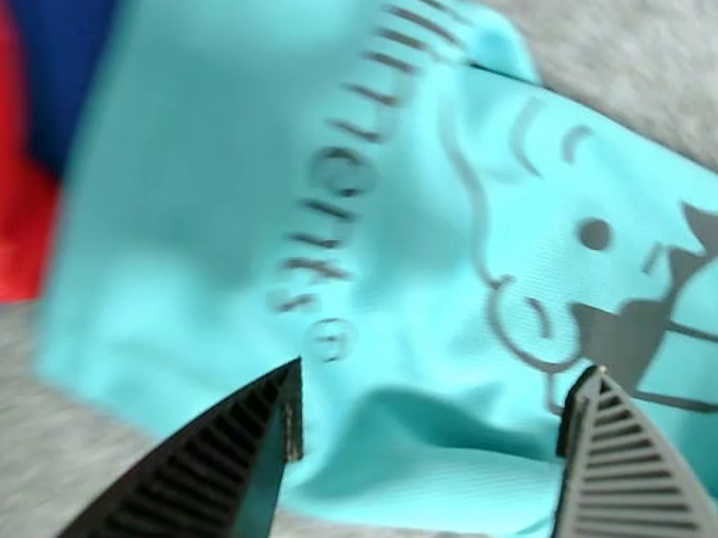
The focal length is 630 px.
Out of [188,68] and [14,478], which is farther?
[14,478]

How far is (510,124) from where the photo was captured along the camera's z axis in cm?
17.1

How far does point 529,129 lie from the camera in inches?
6.79

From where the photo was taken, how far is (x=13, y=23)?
15.6cm

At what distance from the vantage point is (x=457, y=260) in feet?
0.53

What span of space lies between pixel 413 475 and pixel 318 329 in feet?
0.14

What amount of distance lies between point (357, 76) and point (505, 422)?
0.315ft

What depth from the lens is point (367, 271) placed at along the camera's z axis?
157 mm

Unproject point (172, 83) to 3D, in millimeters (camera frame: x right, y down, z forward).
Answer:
(-45, -44, 152)

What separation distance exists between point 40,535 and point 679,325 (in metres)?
0.19

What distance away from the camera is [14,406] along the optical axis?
173mm

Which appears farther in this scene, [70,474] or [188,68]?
[70,474]

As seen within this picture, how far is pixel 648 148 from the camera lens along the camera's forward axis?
0.18 meters

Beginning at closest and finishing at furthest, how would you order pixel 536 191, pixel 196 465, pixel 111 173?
pixel 196 465
pixel 111 173
pixel 536 191

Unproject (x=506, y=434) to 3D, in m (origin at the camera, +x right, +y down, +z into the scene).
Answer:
(0.039, 0.044, 0.169)

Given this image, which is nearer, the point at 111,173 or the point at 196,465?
the point at 196,465

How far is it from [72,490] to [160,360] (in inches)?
2.21

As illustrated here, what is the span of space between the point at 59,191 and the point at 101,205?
0.02 m

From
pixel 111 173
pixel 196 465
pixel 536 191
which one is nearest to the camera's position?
pixel 196 465

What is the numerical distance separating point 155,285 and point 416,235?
65 millimetres

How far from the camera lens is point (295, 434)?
0.12 meters

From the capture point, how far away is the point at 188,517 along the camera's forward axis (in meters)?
0.09

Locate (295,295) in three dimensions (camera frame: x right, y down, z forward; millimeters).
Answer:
(-15, 6, 154)
